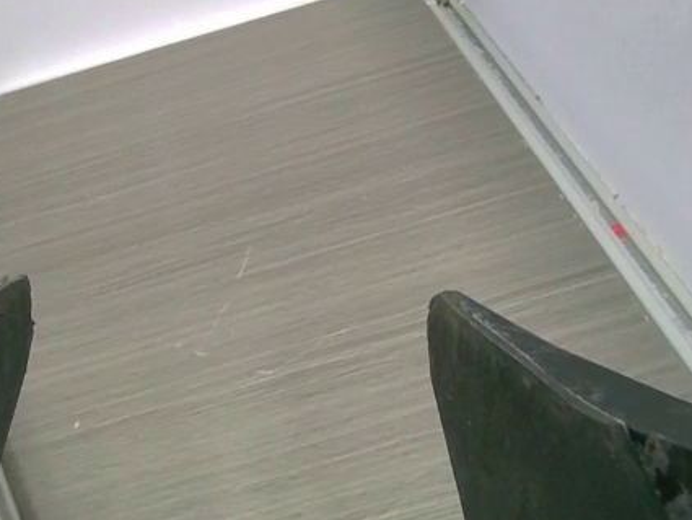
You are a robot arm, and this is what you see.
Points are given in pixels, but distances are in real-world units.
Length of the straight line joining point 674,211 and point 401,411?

Close to 21.7 cm.

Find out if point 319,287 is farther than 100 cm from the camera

no

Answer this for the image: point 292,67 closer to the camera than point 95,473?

no

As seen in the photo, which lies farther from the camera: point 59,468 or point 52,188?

Point 52,188, it's more distant.

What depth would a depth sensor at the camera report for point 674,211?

The camera is 48.1 cm from point 674,211.

